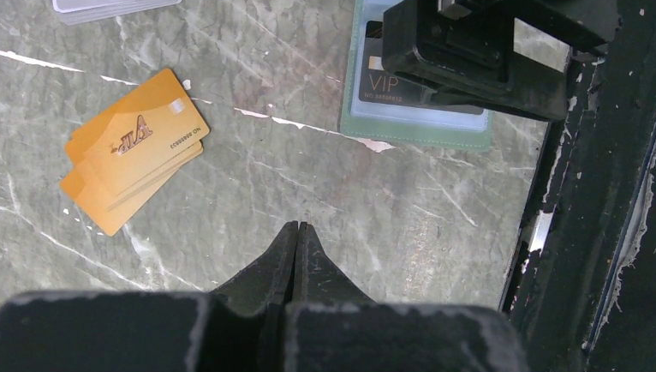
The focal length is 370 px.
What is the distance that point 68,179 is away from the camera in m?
0.259

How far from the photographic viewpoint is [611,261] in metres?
0.269

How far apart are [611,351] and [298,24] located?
0.324 metres

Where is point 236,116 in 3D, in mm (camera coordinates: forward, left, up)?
(260, 65, 49)

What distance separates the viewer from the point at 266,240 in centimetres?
26.6

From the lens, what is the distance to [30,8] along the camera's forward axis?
0.828ft

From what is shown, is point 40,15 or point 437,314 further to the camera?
point 40,15

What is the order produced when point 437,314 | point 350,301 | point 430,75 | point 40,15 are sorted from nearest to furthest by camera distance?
point 437,314 → point 350,301 → point 430,75 → point 40,15

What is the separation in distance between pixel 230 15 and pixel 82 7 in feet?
0.339

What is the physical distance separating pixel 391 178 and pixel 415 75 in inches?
5.56

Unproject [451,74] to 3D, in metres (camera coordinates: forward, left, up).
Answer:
(0.123, -0.041, 0.037)

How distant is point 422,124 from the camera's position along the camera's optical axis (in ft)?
0.863

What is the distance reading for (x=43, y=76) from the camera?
255 mm

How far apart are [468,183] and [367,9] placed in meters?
0.139

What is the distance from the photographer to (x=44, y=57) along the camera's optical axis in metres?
0.255

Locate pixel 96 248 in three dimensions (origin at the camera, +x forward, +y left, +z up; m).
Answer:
(0.263, 0.170, -0.046)

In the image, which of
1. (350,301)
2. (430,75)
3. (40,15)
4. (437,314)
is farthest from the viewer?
(40,15)

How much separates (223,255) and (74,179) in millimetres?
120

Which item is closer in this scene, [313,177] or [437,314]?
[437,314]

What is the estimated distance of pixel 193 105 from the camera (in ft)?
0.837

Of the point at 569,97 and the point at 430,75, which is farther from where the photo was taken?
the point at 569,97

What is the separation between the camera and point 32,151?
258 millimetres

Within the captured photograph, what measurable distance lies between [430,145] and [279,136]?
10.7 centimetres
